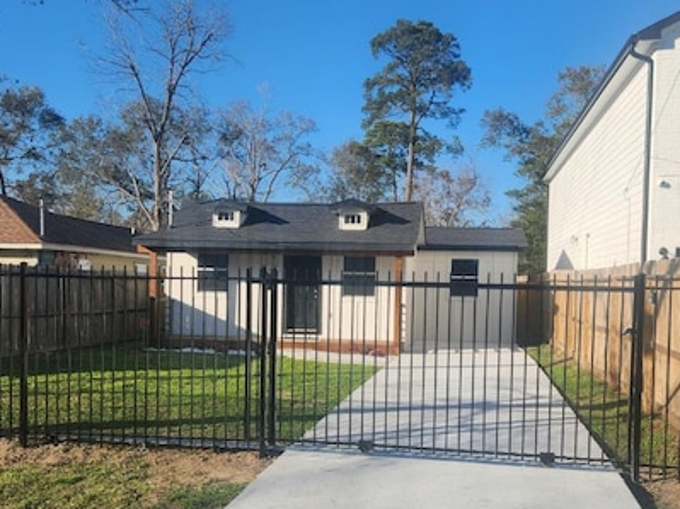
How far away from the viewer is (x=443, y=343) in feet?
63.9

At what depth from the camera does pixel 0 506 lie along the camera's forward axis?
4845 mm

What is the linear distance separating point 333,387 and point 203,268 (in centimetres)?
768

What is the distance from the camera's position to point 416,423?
7735 mm

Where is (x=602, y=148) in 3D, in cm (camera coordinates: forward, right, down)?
(1536, 577, -230)

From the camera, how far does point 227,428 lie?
7.28m

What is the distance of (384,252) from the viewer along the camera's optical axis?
1609 centimetres

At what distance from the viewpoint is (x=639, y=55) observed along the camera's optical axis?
1191 cm

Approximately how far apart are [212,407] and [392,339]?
323 inches

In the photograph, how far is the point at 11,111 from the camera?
92.4ft

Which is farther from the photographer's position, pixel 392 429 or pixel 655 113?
pixel 655 113

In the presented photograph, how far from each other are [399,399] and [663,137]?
6.56 metres

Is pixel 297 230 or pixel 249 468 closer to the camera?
pixel 249 468

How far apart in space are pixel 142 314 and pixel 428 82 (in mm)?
22859

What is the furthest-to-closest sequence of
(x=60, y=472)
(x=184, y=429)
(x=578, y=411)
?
(x=578, y=411) > (x=184, y=429) > (x=60, y=472)

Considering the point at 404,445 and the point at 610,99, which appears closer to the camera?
the point at 404,445

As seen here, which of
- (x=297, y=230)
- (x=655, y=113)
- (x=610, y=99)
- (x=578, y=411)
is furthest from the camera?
(x=297, y=230)

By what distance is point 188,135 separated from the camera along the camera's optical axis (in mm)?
30476

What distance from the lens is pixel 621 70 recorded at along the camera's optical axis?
12944 mm

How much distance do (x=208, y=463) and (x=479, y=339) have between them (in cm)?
1480

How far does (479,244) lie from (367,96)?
1779cm

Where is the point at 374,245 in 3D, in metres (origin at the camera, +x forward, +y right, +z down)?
(16.14, 0.80, -0.18)

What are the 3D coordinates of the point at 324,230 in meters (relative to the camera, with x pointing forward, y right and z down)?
(17.46, -0.38, -0.58)
